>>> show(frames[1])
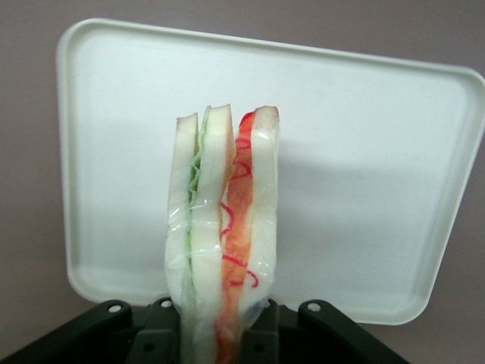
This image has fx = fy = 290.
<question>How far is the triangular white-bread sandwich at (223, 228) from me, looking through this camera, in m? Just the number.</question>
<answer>0.113</answer>
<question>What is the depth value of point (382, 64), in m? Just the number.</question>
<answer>0.260</answer>
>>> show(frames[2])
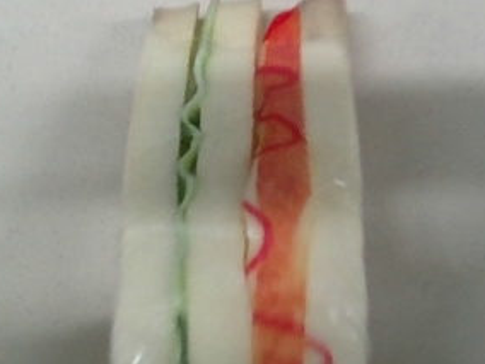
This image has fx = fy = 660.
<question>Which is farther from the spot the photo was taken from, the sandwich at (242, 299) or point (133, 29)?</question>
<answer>point (133, 29)</answer>
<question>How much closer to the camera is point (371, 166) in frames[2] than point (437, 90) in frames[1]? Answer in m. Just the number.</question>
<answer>0.076</answer>
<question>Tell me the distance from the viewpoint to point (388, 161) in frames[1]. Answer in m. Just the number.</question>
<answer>0.282</answer>
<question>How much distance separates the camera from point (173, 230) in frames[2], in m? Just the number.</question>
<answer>0.128</answer>
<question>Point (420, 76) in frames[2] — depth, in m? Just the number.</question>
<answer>0.183</answer>
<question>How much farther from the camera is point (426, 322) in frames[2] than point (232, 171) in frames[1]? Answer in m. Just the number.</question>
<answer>0.080</answer>
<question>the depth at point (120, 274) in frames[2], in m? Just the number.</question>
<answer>0.126</answer>
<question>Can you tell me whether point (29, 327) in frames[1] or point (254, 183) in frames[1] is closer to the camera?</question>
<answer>point (254, 183) in frames[1]</answer>
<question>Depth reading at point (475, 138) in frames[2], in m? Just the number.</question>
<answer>0.188</answer>
